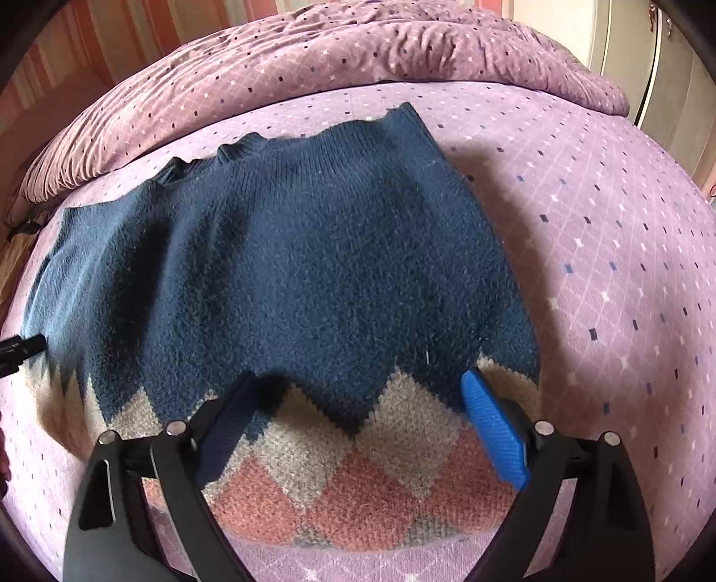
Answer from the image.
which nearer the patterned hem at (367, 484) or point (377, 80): the patterned hem at (367, 484)
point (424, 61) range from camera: 13.3 inches
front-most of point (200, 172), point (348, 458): point (348, 458)
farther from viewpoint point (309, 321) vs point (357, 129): point (357, 129)
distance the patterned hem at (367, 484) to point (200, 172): 12.5 inches
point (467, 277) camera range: 4.6 inches
